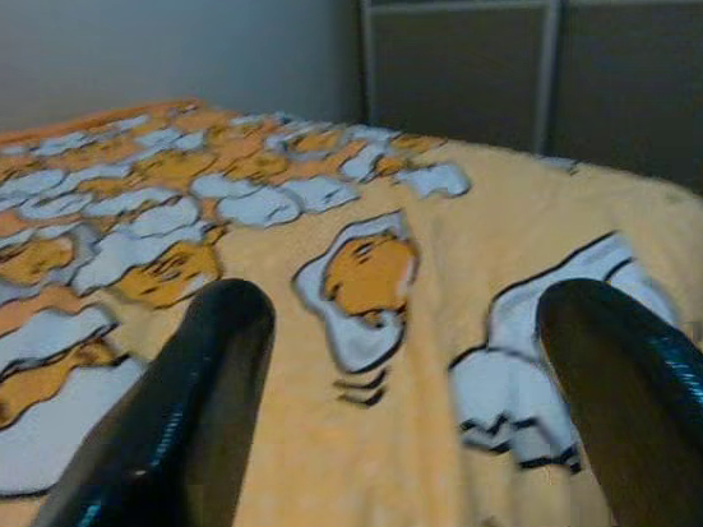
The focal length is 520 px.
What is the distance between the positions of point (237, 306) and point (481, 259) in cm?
46.1

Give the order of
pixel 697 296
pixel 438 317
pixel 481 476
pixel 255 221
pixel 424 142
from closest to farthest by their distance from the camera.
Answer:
pixel 481 476 < pixel 438 317 < pixel 697 296 < pixel 255 221 < pixel 424 142

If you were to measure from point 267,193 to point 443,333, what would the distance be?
40.6cm

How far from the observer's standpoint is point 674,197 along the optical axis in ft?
2.180

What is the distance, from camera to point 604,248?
1.766 ft

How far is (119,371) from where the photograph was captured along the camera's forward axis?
16.52 inches

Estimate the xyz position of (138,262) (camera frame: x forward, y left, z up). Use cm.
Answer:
(59.2, 23.9, 0.1)

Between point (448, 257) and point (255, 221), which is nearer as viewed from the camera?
point (448, 257)

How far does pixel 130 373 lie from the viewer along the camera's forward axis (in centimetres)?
41.6

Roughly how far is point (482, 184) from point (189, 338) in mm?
658

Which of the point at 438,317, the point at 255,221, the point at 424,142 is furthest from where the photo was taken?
the point at 424,142

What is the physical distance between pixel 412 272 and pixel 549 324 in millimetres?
405

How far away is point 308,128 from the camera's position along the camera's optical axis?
1021 millimetres

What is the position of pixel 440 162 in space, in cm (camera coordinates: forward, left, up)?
(77.8, -13.6, 15.2)

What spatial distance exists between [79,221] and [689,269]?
0.761m

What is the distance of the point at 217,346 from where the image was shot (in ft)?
0.255

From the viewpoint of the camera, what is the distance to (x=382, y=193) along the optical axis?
69.1 cm

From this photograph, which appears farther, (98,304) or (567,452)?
(98,304)

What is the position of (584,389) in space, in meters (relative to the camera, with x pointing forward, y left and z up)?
(0.090, -0.041, -0.022)

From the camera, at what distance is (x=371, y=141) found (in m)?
0.905

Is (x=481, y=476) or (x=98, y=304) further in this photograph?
(x=98, y=304)

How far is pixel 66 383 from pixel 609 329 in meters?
0.435

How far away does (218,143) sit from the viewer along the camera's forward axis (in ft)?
3.259
